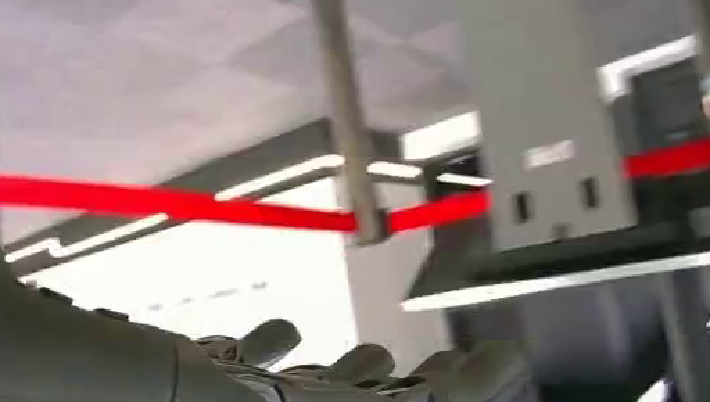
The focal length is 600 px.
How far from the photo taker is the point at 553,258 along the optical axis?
35.95 inches

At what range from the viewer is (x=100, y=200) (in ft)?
2.962

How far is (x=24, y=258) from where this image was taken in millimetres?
4285

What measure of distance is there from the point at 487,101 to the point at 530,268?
29.8 cm

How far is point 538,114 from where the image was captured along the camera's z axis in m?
0.986

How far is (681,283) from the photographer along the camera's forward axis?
3.110m

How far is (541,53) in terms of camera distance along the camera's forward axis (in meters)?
1.012

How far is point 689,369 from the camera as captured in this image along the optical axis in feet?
9.973

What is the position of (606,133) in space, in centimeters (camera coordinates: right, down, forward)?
(39.3, -10.5, 93.2)

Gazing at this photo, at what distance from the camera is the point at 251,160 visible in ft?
11.647

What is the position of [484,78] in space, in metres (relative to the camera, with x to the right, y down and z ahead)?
(0.226, -0.214, 1.047)

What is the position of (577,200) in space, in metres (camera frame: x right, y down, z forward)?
(0.344, -0.001, 0.923)

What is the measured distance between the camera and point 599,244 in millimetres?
890
